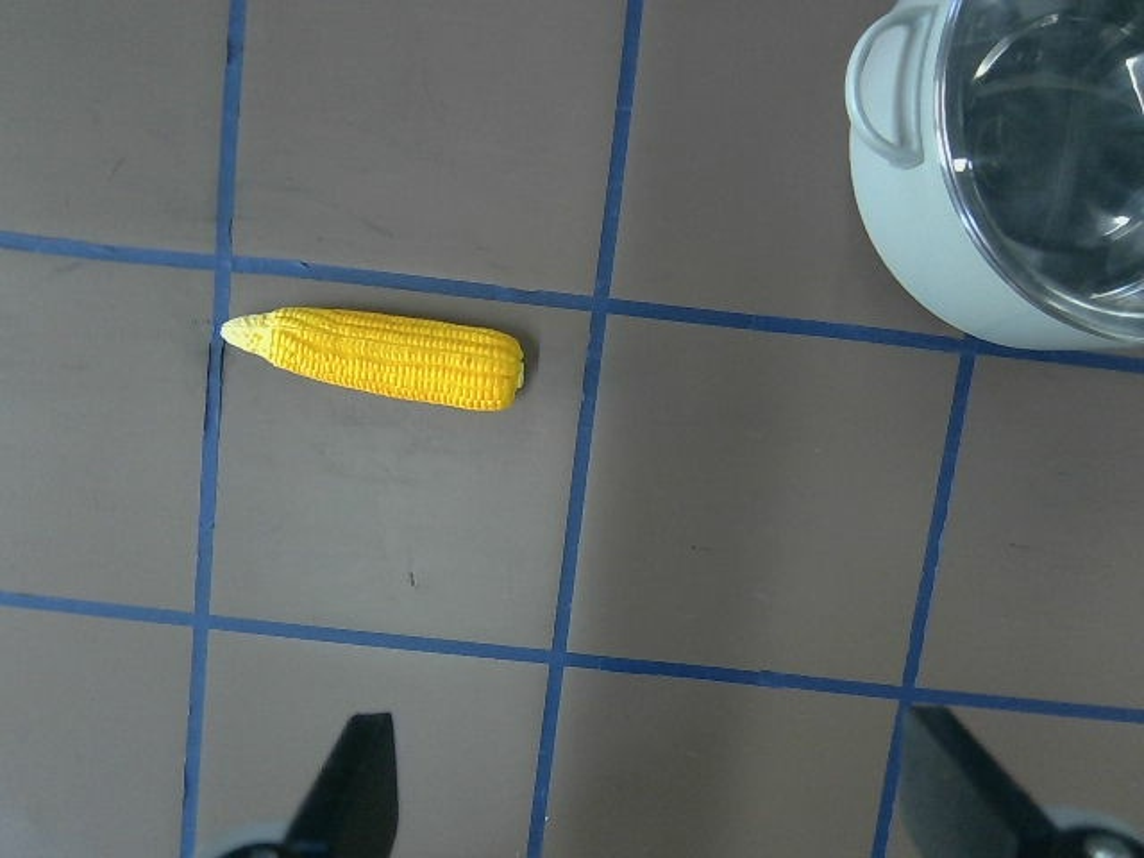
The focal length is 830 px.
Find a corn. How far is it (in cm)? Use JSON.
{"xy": [376, 353], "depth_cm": 48.6}
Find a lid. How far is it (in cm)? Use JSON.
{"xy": [1039, 75], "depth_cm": 46.8}
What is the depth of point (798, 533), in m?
0.55
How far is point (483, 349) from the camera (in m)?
0.49
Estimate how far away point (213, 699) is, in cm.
56.2
